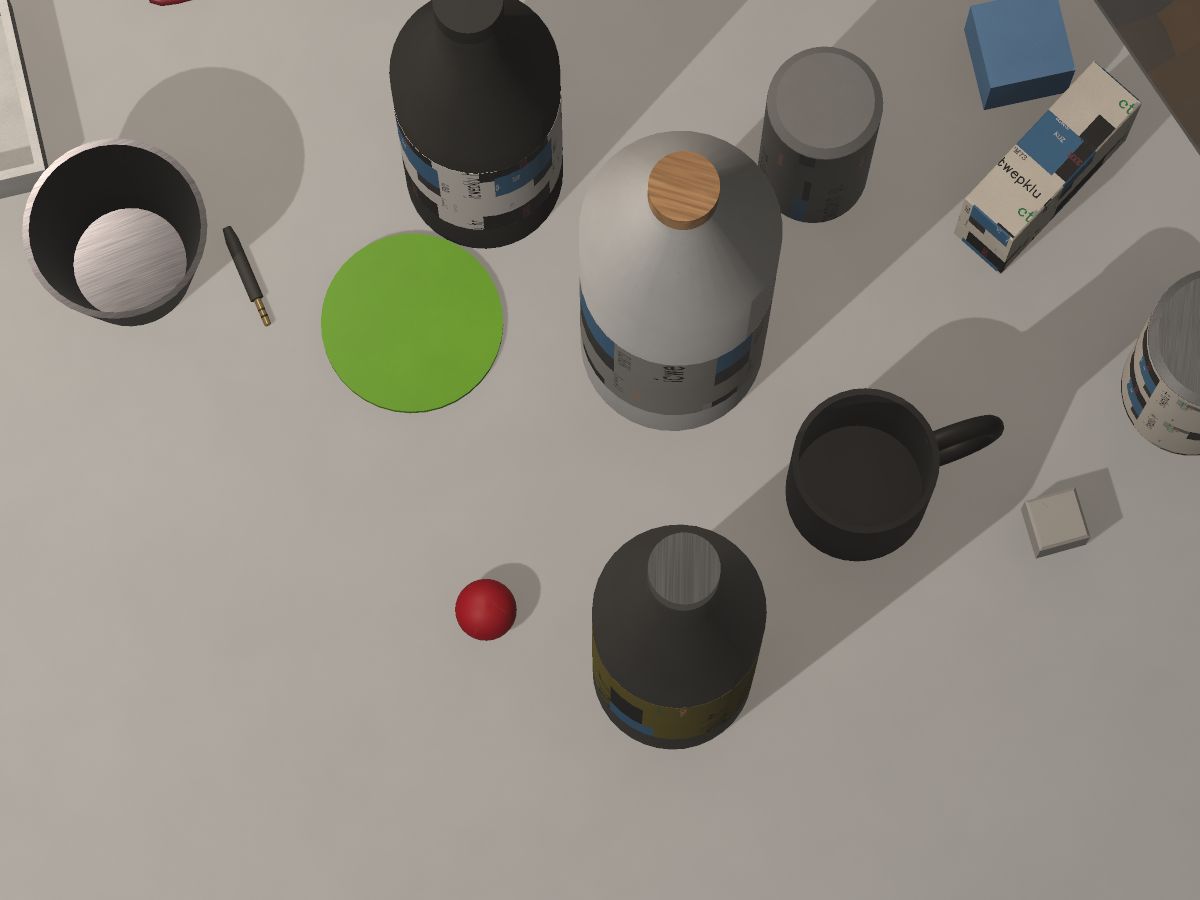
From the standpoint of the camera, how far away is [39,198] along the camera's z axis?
220.7 centimetres

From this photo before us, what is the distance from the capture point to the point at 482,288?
7.446ft

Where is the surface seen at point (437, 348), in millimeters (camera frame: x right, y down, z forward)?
(-78, -49, 2264)

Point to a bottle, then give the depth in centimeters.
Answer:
(676, 635), 200.8 centimeters

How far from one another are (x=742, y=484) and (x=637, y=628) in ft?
0.82

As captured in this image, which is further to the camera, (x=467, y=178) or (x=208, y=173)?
(x=208, y=173)

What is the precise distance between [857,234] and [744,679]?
11.04 inches

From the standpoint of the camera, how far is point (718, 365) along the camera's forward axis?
6.981 ft

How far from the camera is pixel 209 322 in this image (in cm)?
227.0

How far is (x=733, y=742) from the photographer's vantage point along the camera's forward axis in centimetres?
223.3

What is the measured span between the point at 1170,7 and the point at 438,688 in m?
1.20

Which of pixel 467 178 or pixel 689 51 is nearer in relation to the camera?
pixel 467 178

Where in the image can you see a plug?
[245, 272]

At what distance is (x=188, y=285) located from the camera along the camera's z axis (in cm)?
223.2

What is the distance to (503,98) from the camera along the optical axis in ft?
6.78

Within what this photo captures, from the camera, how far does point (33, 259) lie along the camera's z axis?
219.7cm

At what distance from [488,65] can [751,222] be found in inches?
5.31

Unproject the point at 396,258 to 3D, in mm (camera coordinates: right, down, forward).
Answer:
(-98, -92, 2272)
